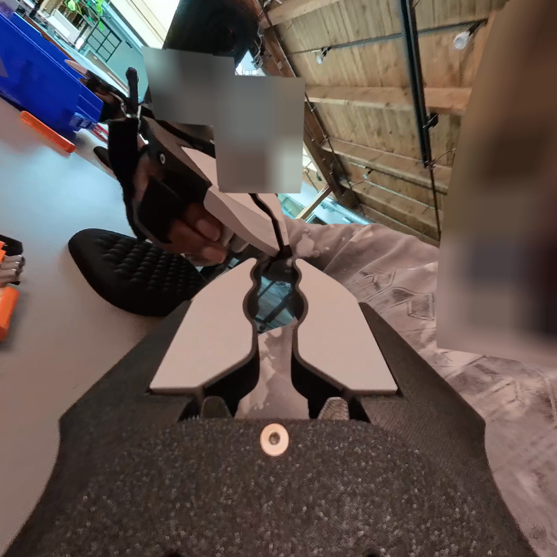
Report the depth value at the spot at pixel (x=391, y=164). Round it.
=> I'd say 419 centimetres.
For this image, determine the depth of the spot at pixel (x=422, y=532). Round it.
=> Estimated at 4 centimetres.
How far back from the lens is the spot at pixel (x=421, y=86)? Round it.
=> It's about 249 centimetres away.
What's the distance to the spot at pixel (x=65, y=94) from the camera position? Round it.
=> Looks like 45 centimetres.
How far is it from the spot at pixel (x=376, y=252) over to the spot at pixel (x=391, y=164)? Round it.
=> Around 473 centimetres.
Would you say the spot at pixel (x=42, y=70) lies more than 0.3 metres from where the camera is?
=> yes
